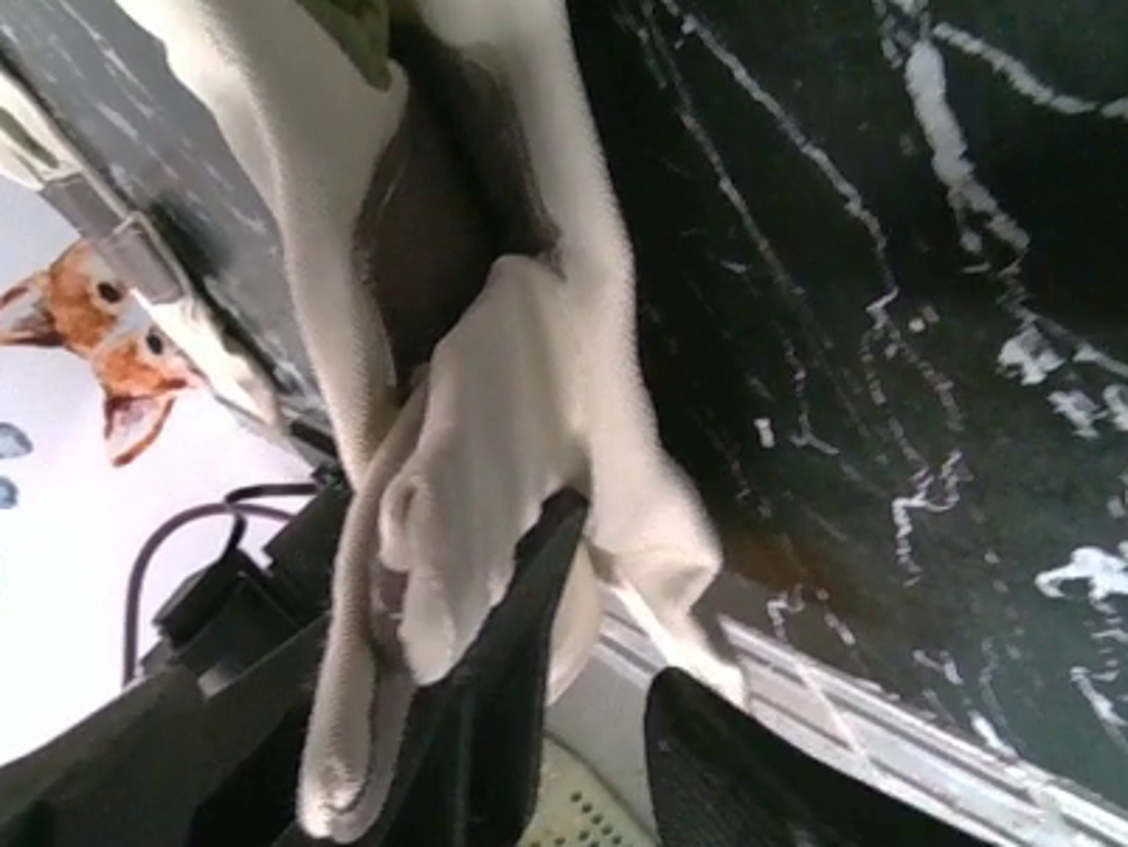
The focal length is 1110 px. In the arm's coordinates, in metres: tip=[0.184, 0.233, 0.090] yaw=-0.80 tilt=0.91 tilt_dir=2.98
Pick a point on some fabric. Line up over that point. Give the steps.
Fabric: at (533, 403)
Spot straight below the gripper: (437, 677)
Error right in the image ≈ -0.021 m (measured parallel to the ground, though from here the point appears right of the landing spot)
Error up in the image ≈ -0.012 m (measured parallel to the ground, though from here the point appears above the landing spot)
Image right, in the arm's axes = (cos(yaw), sin(yaw)) = (cos(-0.80), sin(-0.80)) = (0.697, -0.717)
Image up, in the arm's axes = (-sin(yaw), cos(yaw)) = (0.717, 0.697)
Move = error right × image right + error up × image up = -0.021 × (0.697, -0.717) + (-0.012) × (0.717, 0.697) = (-0.023, 0.007) m
Goal = tip + move = (0.184, 0.233) + (-0.023, 0.007) = (0.161, 0.240) m
Distance to move = √((-0.023)² + 0.007²) = 0.024 m
Lined up to begin with (within 0.02 m)? 0.024 ≥ 0.02, so no
